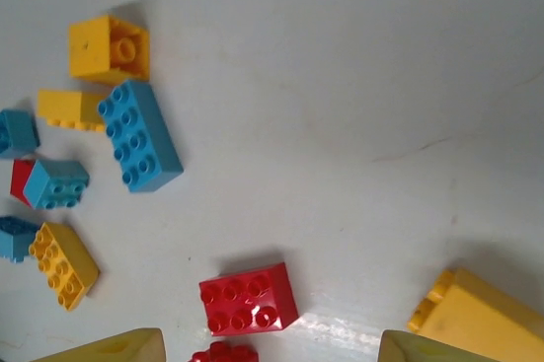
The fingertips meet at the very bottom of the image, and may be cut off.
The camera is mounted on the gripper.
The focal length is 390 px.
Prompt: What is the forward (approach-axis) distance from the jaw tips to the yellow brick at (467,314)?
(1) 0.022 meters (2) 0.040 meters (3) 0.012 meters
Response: (2)

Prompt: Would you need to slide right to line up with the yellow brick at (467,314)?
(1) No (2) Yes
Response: (2)

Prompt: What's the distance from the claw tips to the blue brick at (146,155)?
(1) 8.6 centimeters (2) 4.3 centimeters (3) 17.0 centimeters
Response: (3)

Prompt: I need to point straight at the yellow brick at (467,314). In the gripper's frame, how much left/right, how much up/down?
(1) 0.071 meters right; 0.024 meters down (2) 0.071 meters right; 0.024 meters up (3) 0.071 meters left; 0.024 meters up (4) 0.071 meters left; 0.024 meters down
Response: (1)

